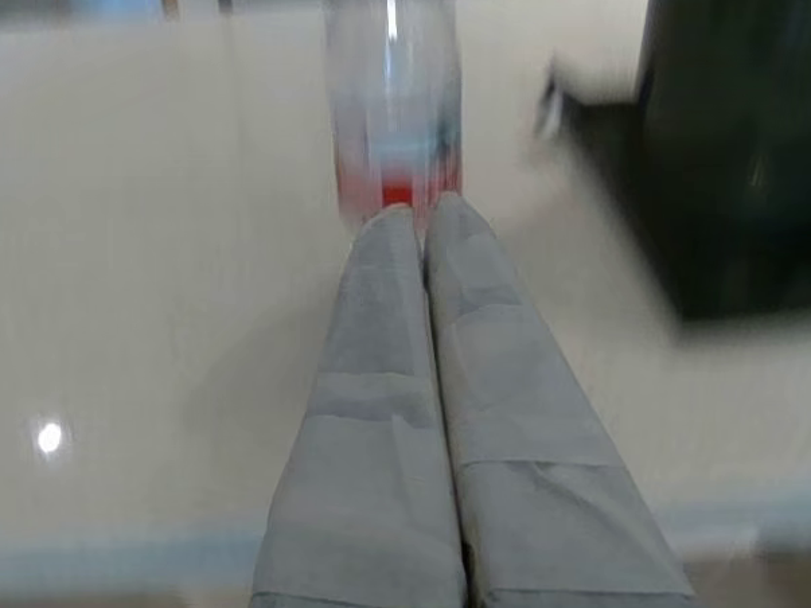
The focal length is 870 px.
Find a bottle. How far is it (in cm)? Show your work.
Location: (389, 14)
Edges: (327, 51), (456, 51)
Size in pixels = 456 - 327 = 129 px
Real size ≈ 5.7 cm
Depth = focal length * real size / size in pixels = 870 * 5.7 / 129 = 38.4 cm
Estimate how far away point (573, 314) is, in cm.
45.5
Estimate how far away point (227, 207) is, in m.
0.55
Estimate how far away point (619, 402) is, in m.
0.40
